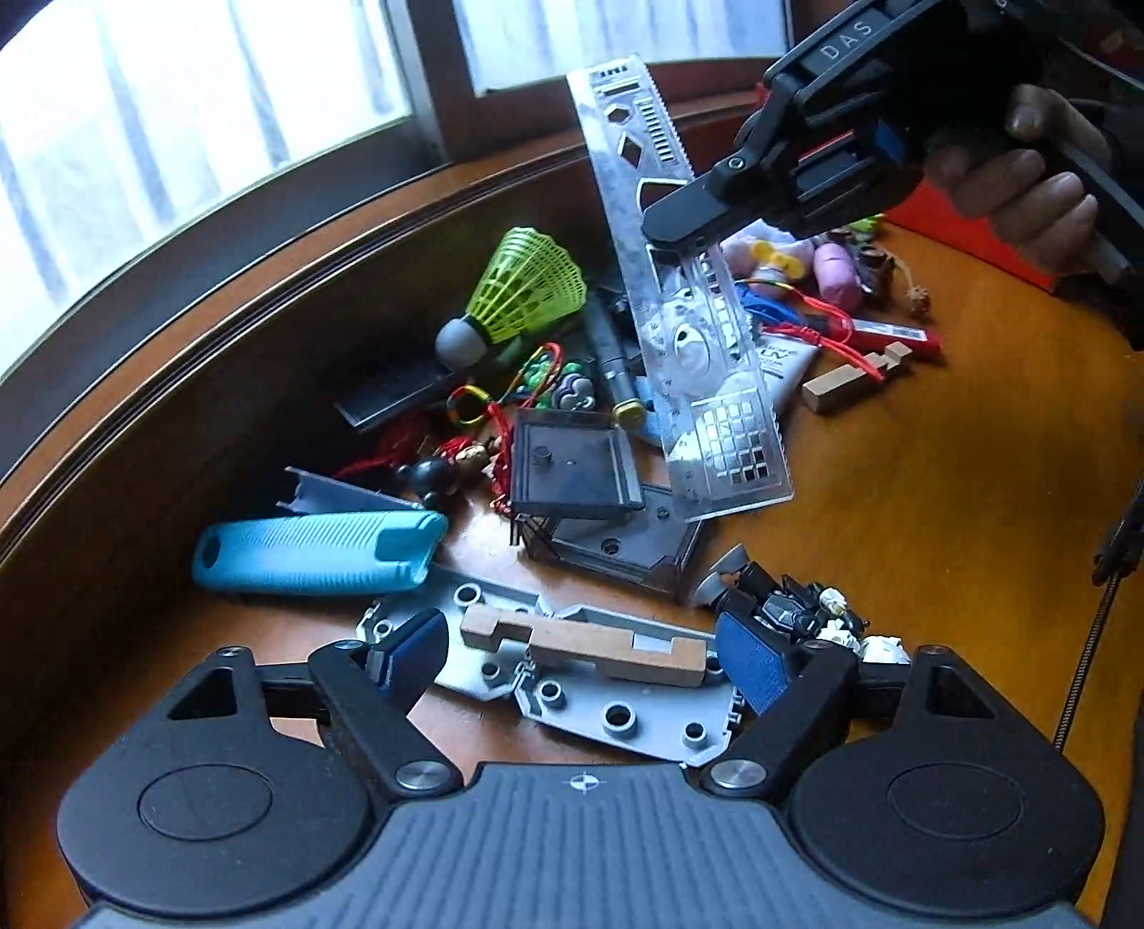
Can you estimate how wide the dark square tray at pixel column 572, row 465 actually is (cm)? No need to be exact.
Approximately 5 centimeters.
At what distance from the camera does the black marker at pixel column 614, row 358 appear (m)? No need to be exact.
Maybe 0.25 meters.
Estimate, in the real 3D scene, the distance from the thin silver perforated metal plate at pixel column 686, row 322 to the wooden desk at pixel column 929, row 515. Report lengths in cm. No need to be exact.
Roughly 13 centimeters.
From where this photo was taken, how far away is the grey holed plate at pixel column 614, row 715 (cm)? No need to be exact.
15 centimeters or so.
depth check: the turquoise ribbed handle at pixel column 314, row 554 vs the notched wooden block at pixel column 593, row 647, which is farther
The turquoise ribbed handle is the more distant one.
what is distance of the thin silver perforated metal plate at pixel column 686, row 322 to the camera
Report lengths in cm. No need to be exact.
The depth is 18 centimeters.
